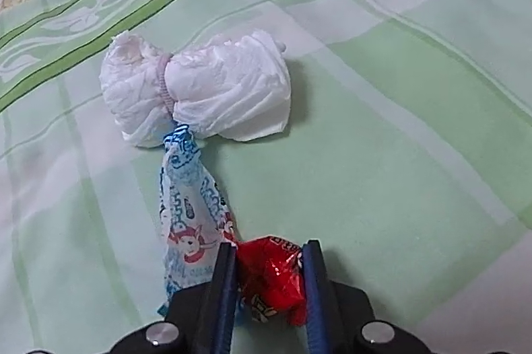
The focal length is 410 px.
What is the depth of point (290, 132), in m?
0.164
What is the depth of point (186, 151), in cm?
15.1
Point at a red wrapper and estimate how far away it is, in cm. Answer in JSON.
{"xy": [273, 281], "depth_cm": 11.8}
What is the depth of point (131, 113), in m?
0.162
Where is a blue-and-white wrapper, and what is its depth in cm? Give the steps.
Location: (190, 217)
Opposite edges: (160, 221), (234, 221)
Apparent size = 234 − 160 = 74 px
Physical size ≈ 2.5 cm
Depth = focal length × physical size / apparent size = 410 × 2.5 / 74 = 13.9 cm
